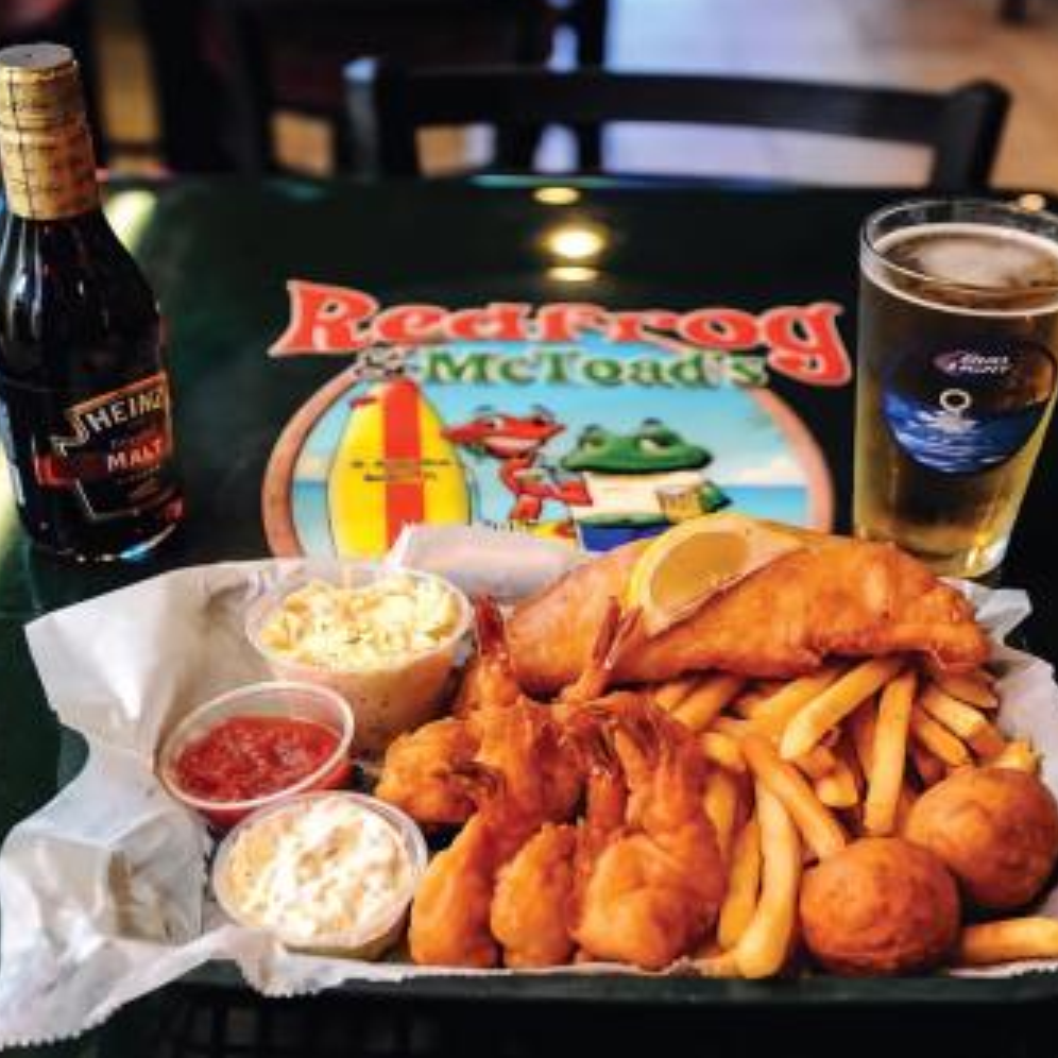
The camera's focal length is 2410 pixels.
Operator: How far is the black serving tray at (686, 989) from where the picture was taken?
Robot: Along the camera's viewing axis, the black serving tray at (686, 989) is 70.3 centimeters out.
